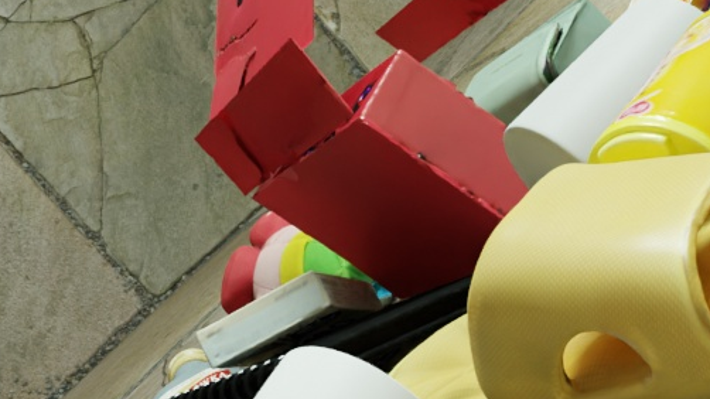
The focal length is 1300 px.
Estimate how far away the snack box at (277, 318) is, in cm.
81.9
